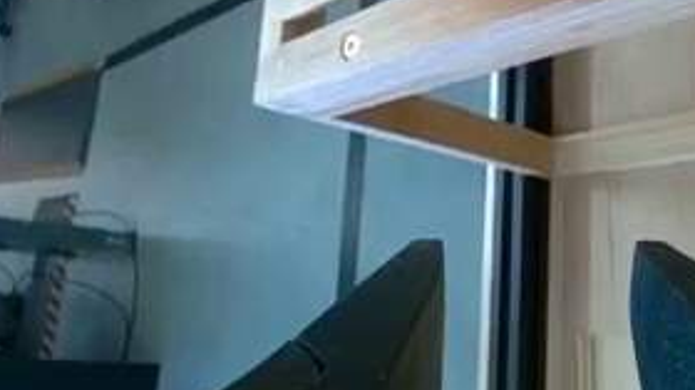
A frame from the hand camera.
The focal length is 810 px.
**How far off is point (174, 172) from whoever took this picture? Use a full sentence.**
The distance between the lens and point (174, 172) is 2.80 metres.

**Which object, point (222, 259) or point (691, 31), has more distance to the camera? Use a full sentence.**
Measured from the camera, the farther of point (222, 259) and point (691, 31) is point (222, 259).

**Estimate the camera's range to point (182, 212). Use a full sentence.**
From the viewpoint of this photo, point (182, 212) is 2.71 metres away.

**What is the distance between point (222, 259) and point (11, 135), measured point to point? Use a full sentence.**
Between point (222, 259) and point (11, 135), the distance is 2.46 metres.

